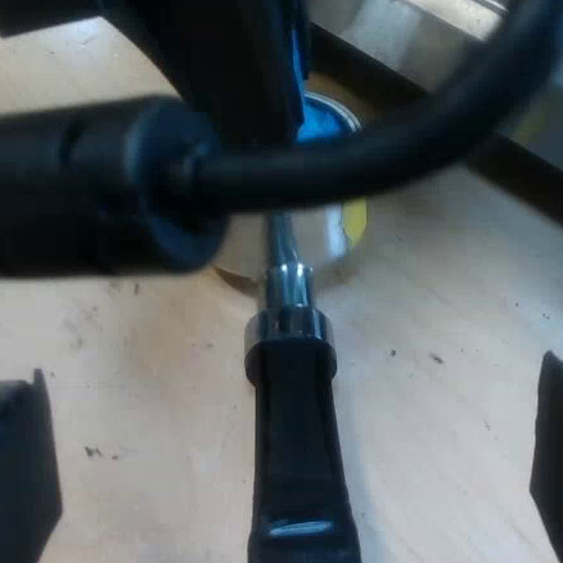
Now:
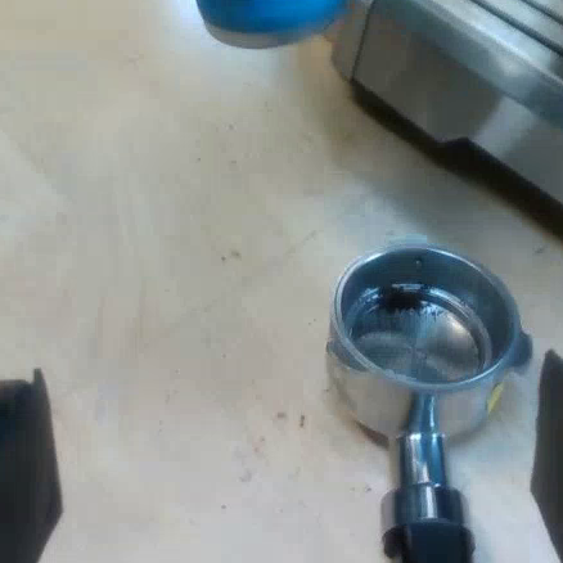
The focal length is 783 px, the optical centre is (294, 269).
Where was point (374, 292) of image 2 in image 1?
hidden
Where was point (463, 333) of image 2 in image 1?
hidden
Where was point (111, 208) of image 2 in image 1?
out of view
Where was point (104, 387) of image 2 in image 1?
out of view
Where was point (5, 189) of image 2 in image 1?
out of view
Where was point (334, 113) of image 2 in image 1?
hidden
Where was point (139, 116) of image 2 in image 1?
out of view
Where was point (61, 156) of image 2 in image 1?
out of view
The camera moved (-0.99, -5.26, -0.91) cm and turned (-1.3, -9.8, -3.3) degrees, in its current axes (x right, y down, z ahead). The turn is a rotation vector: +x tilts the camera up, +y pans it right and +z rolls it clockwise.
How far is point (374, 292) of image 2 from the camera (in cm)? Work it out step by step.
In image 1: hidden, so can't triangulate
Estimated depth ≈ 27.6 cm
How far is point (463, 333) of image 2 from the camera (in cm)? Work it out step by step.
In image 1: hidden, so can't triangulate
Estimated depth ≈ 27.3 cm
